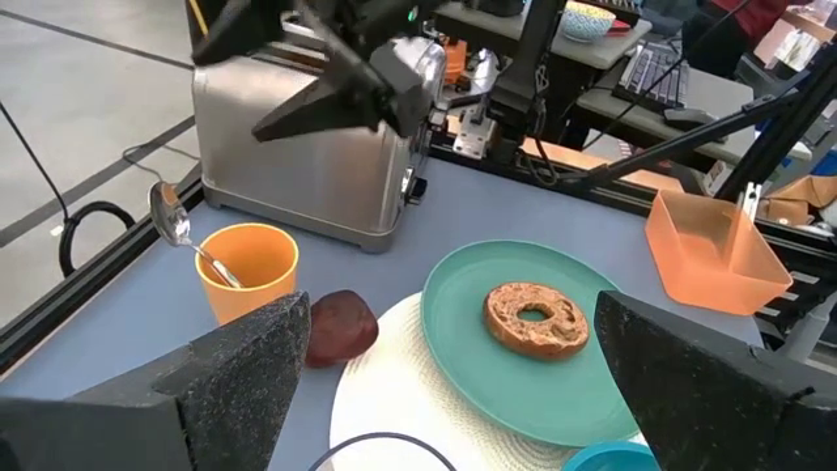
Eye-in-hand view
Going 4 in along the direction the fingers point: short of the silver spoon at (183, 236) still? True or false? Answer: True
My fingers vs the silver spoon at (183, 236): how far apart, left to right? Use a full sentence. Answer: The off-center distance of the silver spoon at (183, 236) from the gripper centerline is 7.8 in left.
